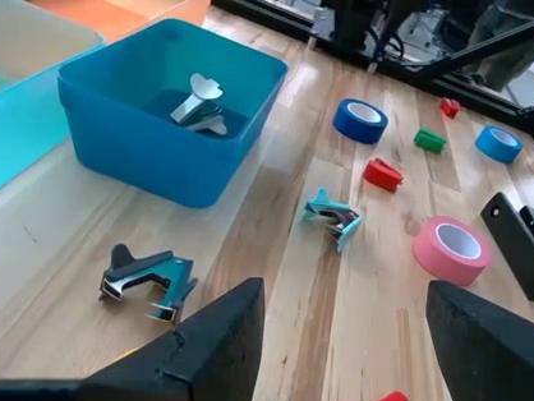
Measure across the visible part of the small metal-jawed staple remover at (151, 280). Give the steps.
Physical span ~ 4.5 cm
Endpoints: (110, 266), (188, 294)
Span in the image = sqrt((188 - 110)**2 + (294 - 266)**2) = 83 px
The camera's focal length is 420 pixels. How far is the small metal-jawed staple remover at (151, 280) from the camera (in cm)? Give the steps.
Depth = focal length * physical span / span in the image = 420 * 4.5 / 83 = 22.8 cm
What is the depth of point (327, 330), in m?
0.273
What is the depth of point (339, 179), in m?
0.414
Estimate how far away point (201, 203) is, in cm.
31.0
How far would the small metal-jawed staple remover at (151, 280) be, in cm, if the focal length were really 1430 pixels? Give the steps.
Depth = focal length * physical span / span in the image = 1430 * 4.5 / 83 = 77.5 cm
